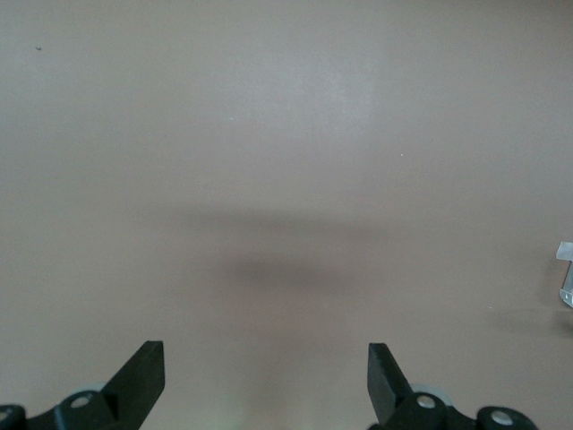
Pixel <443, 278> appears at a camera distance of 584 mm.
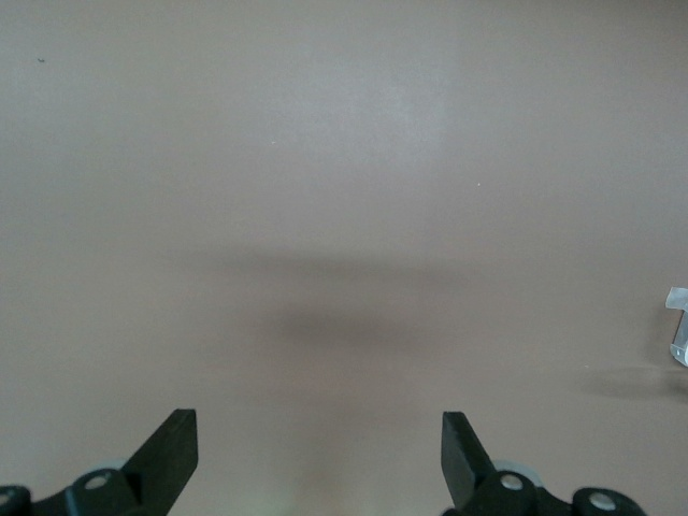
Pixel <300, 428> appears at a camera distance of 622 mm.
